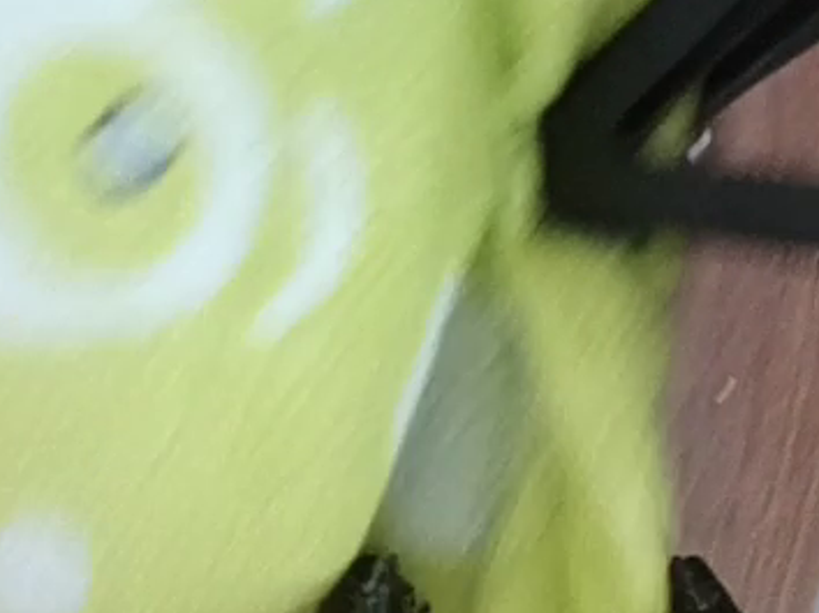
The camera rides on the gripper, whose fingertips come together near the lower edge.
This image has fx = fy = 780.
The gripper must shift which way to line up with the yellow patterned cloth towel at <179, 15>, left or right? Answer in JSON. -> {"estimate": "left"}
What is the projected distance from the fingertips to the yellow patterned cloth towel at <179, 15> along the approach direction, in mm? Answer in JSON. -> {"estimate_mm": 13}
